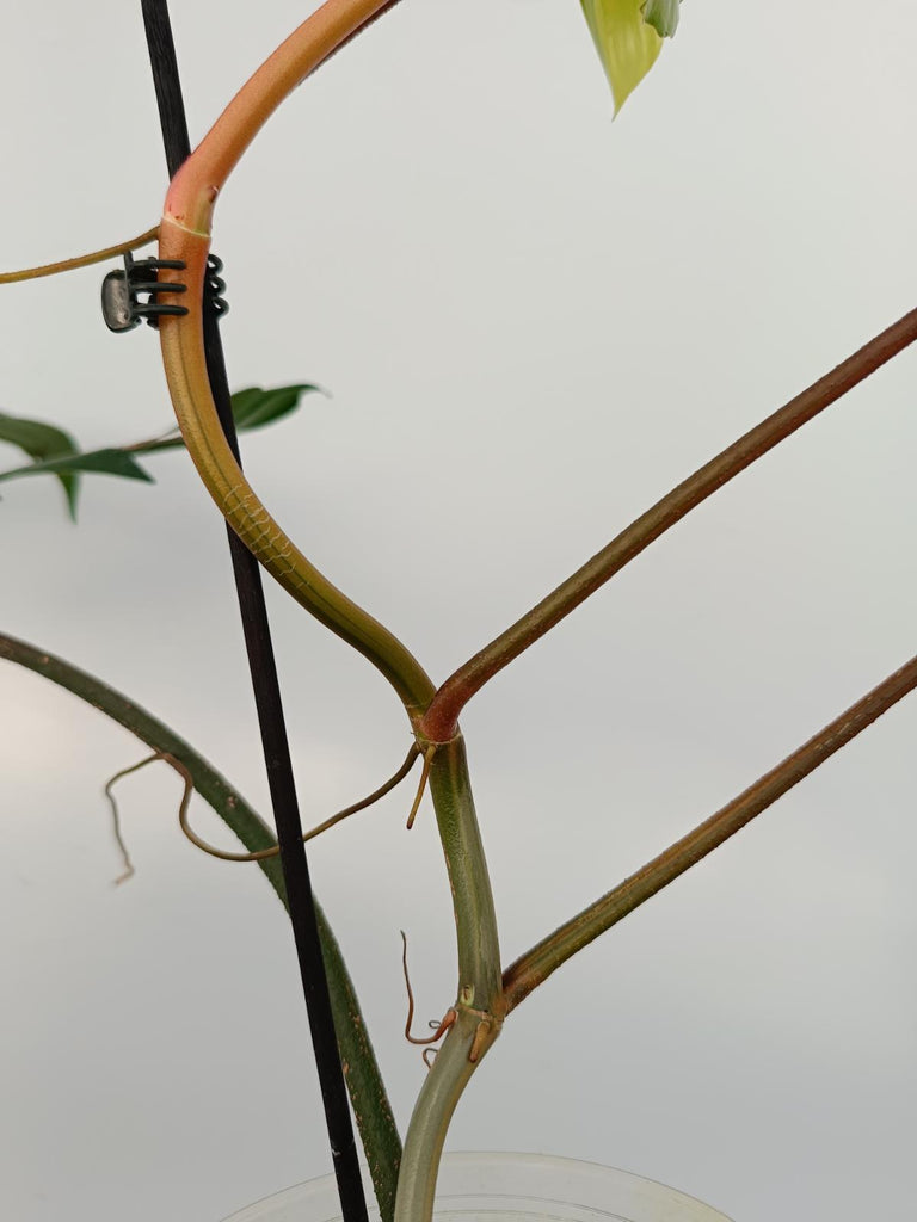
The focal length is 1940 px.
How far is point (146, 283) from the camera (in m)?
0.360
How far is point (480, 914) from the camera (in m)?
0.402
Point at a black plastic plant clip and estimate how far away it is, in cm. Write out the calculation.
Pixel: (145, 289)
Opposite edges: (102, 301), (223, 281)
Apparent size = √((223 - 102)² + (301 - 281)²) = 123 px
Actual size ≈ 2.3 cm
Depth = focal length × actual size / apparent size = 1940 × 2.3 / 123 = 36.3 cm
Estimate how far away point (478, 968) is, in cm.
39.9
